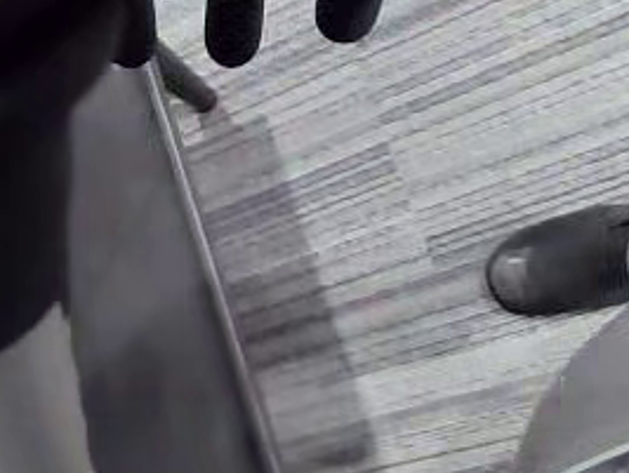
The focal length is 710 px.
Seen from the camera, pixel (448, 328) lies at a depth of 0.628 metres.
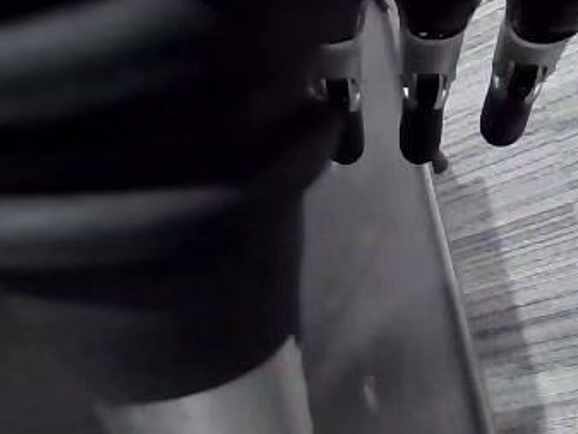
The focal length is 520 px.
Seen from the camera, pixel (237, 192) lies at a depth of 0.060 metres.
